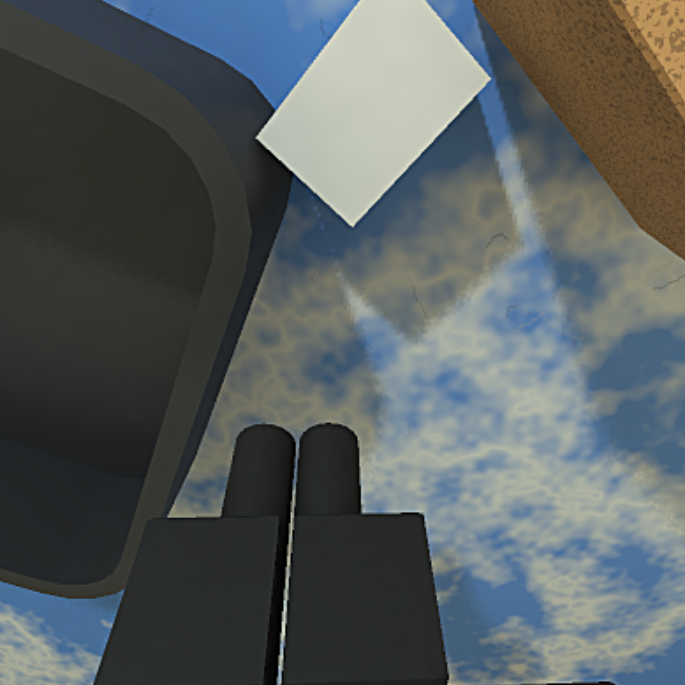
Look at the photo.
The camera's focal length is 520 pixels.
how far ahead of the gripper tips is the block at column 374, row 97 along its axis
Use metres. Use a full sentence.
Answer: In the gripper's forward direction, the gap from the tips to the block at column 374, row 97 measures 0.039 m.
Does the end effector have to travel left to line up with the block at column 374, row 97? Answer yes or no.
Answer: no
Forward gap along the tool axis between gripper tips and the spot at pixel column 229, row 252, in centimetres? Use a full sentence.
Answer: The forward offset of the spot at pixel column 229, row 252 from the gripper's fingertips along the approach axis is 1.8 cm.
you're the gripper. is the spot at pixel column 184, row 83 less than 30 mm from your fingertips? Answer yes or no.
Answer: no
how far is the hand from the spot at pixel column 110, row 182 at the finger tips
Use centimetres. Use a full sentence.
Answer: The distance separating the spot at pixel column 110, row 182 from the fingertips is 9.8 cm.
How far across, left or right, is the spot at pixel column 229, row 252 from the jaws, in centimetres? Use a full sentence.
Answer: Centering the tool tip on the spot at pixel column 229, row 252 calls for a sideways translation of 1.2 cm to the left.
